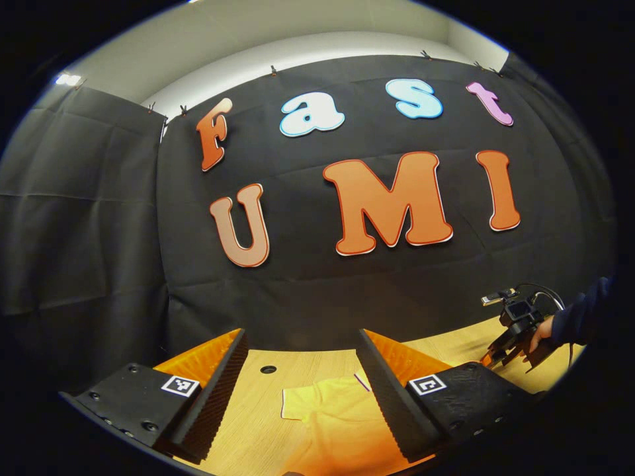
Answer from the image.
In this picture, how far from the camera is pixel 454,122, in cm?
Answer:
About 56.4 cm
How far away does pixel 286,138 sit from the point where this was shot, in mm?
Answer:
About 753 mm
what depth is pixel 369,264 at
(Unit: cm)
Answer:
About 65.4 cm
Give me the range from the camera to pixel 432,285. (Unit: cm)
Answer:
About 60.5 cm
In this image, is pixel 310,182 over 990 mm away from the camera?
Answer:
Nope
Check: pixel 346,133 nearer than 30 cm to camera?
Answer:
Nope
